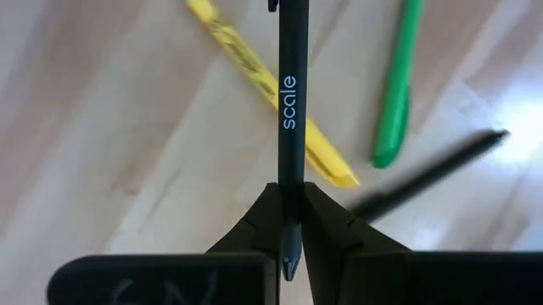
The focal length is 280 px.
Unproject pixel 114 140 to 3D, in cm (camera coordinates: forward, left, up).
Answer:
(14.1, 8.0, 0.6)

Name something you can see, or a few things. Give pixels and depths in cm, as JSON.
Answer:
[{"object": "yellow marker", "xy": [264, 89], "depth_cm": 14.7}, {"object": "dark pen", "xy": [292, 101], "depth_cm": 9.3}]

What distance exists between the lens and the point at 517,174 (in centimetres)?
20.7

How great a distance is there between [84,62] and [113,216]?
0.079 metres

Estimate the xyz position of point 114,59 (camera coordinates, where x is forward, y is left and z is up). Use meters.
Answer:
(0.135, 0.077, 0.046)

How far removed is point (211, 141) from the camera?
0.152m

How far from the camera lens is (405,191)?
18.1cm

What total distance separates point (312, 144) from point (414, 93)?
7.8 centimetres

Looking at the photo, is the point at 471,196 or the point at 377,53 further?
the point at 471,196

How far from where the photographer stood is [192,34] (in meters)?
0.141

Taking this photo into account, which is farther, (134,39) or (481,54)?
(481,54)

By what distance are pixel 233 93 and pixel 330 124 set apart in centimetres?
6.0

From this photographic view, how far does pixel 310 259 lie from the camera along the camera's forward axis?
0.084 metres

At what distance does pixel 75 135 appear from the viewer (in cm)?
13.6

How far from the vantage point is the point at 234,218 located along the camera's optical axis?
0.532 feet

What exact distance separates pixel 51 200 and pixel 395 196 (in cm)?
19.7

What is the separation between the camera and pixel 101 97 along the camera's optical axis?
5.36 inches

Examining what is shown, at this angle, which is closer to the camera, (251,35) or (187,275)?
(187,275)
